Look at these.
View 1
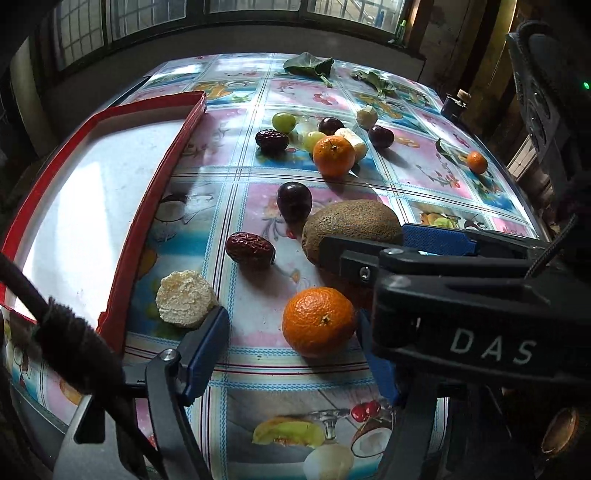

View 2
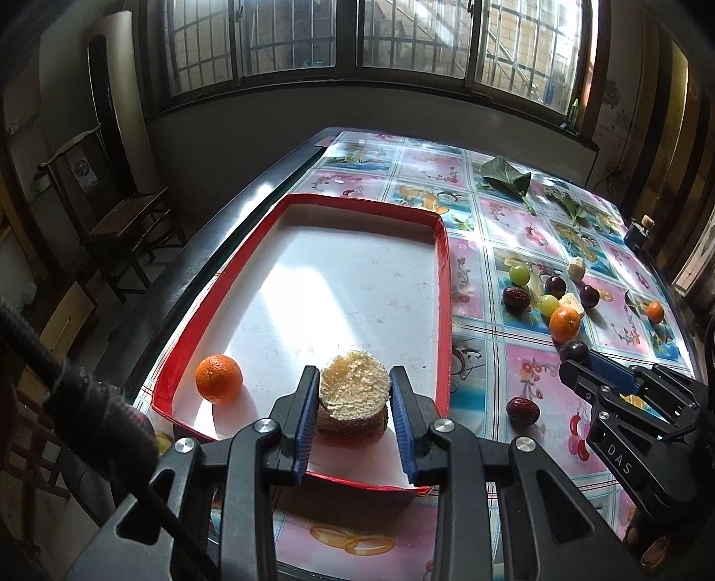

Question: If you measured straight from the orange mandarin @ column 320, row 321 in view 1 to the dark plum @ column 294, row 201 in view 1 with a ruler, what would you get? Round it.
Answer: approx. 3 in

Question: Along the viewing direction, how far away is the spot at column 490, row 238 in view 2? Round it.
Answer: approx. 13 in

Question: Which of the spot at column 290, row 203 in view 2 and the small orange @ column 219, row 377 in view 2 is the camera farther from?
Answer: the spot at column 290, row 203 in view 2

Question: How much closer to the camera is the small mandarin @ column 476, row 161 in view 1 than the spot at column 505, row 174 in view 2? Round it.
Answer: 9 in

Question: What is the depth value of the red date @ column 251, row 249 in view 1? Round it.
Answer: approx. 5 in

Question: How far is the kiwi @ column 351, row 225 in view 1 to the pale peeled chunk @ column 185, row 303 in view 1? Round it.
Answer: approx. 4 in

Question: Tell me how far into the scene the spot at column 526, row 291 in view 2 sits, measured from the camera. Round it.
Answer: approx. 11 in

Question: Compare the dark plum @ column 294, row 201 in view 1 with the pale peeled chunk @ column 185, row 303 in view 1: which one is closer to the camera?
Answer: the pale peeled chunk

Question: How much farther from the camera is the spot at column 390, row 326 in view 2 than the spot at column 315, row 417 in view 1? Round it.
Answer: 6 in

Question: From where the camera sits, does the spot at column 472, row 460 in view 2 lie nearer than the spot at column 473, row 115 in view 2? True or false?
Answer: true

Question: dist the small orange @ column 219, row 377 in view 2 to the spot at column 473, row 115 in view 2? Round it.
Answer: approx. 56 in

